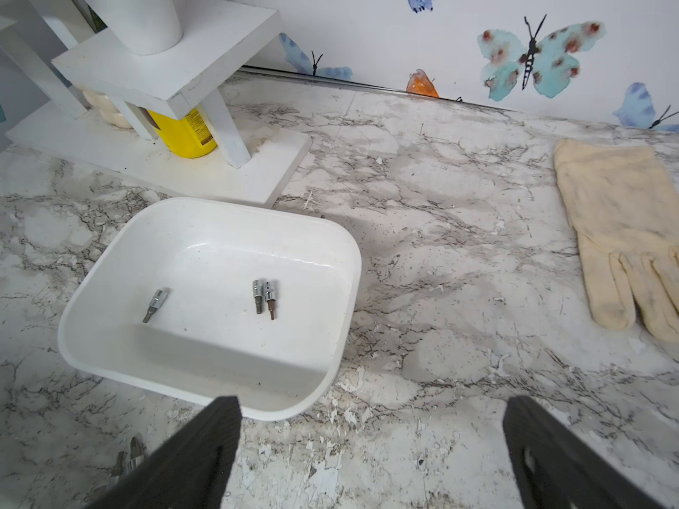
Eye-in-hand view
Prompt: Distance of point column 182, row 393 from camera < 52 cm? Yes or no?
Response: yes

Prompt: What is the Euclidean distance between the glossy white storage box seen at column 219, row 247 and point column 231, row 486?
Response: 22.0 cm

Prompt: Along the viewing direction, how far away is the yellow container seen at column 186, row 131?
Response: 37.3 cm

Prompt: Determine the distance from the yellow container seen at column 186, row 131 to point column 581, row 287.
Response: 48.6 cm

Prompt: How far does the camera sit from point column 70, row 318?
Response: 26.3 cm

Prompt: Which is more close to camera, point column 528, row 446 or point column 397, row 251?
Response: point column 528, row 446

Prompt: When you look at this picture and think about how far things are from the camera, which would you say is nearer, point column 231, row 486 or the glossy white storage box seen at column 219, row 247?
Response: point column 231, row 486

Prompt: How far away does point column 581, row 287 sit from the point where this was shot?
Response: 27.8 cm

